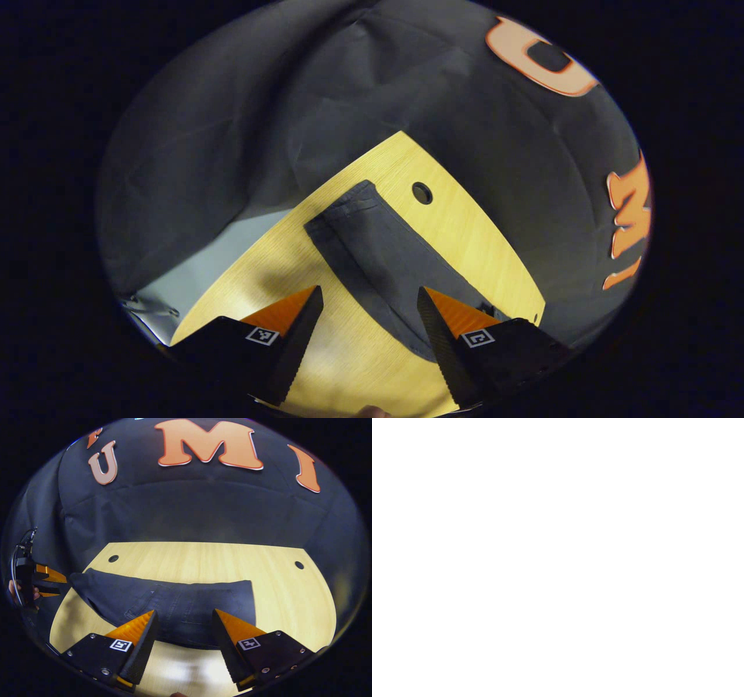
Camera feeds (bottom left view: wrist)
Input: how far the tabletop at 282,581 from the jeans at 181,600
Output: 338 millimetres.
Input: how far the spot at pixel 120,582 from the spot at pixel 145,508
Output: 369 millimetres.
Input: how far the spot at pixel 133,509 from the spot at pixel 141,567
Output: 312 millimetres.
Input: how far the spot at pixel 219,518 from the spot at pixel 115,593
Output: 491 millimetres.
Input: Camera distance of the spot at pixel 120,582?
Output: 367 millimetres.
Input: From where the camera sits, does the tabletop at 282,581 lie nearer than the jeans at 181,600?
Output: No.
